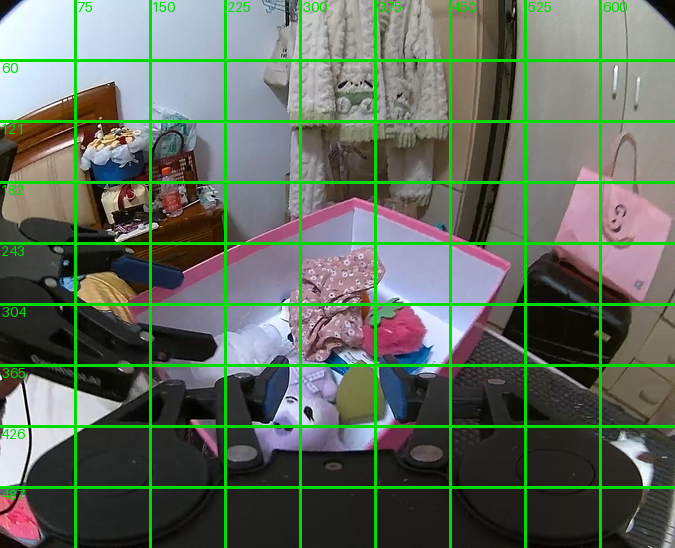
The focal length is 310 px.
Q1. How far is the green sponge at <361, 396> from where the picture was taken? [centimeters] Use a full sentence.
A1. Seen from the camera, the green sponge at <361, 396> lies at a depth of 24.8cm.

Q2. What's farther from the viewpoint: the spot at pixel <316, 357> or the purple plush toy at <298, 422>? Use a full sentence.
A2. When the spot at pixel <316, 357> and the purple plush toy at <298, 422> are compared by camera distance, the farther is the spot at pixel <316, 357>.

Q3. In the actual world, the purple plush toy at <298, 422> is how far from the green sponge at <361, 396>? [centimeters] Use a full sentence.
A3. Taking depth into account, the purple plush toy at <298, 422> and the green sponge at <361, 396> are 5.7cm apart.

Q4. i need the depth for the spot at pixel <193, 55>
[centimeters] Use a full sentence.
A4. The distance between the lens and the spot at pixel <193, 55> is 90.7cm.

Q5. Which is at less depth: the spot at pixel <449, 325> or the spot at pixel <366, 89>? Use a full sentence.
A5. Comparing the spot at pixel <449, 325> and the spot at pixel <366, 89>, the smaller distance from the camera belongs to the spot at pixel <449, 325>.

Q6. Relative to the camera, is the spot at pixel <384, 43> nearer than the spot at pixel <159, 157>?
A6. yes

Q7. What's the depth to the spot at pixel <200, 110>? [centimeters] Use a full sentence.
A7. The z-distance from the camera to the spot at pixel <200, 110> is 107.9cm.

